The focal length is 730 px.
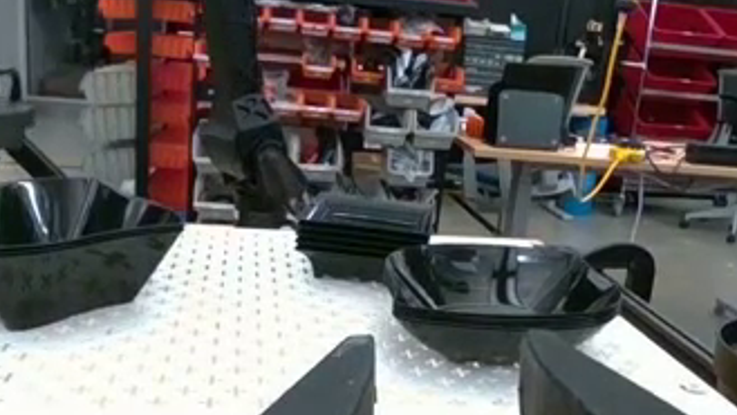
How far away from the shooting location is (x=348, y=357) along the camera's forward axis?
0.10 metres

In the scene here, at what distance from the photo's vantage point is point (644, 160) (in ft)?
7.43

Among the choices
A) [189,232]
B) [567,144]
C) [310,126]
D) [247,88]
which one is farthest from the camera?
[567,144]

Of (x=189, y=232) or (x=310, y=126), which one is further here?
(x=310, y=126)

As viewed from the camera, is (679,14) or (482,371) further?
(679,14)

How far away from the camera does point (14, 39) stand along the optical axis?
160.15 inches

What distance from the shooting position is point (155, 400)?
21.8cm

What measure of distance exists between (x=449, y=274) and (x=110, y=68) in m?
2.33

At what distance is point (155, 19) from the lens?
7.743 ft

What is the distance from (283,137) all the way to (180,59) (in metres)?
1.72

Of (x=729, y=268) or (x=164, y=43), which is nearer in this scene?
(x=164, y=43)

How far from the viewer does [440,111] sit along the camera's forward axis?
2.20 m

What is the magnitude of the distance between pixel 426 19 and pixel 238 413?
6.684 ft

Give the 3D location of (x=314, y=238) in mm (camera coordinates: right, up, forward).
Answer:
(-26, -15, 349)

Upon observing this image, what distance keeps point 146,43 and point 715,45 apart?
2.70 meters

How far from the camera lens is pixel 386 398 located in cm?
23.4

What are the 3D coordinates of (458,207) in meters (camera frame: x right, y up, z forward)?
(0.407, -0.002, 3.311)

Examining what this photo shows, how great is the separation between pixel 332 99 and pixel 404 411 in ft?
6.59

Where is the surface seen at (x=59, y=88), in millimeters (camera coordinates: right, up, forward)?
(-1756, 672, 4154)

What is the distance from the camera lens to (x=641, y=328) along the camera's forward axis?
68.9 centimetres

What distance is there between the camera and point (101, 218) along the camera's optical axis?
32.5 cm

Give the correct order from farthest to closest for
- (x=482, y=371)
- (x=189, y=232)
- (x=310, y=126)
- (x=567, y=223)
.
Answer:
(x=567, y=223), (x=310, y=126), (x=189, y=232), (x=482, y=371)

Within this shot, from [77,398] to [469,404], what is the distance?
12.1cm
